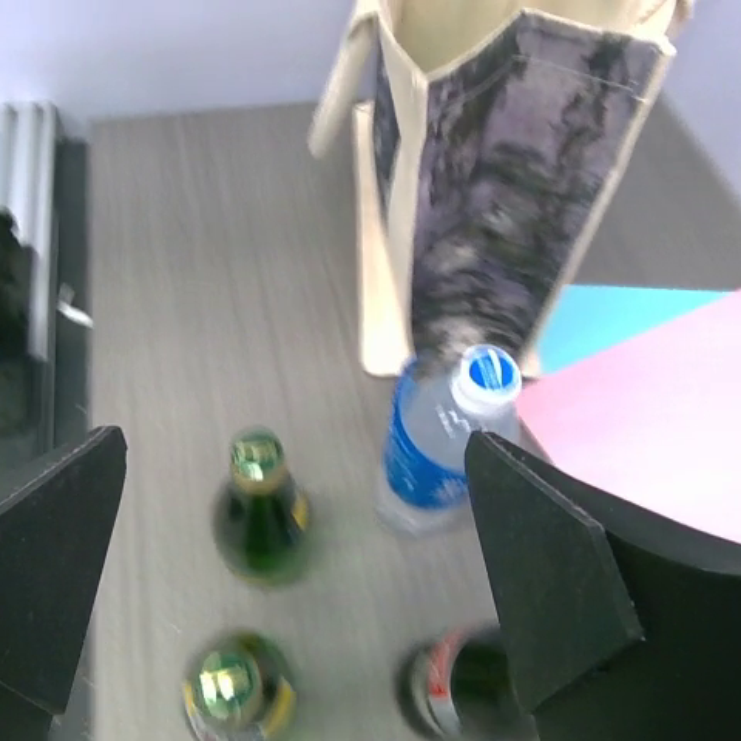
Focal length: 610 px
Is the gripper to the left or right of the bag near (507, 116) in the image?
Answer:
Left
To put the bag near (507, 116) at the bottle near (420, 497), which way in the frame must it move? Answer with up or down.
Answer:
Down
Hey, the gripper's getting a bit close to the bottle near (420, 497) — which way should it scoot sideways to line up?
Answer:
Right
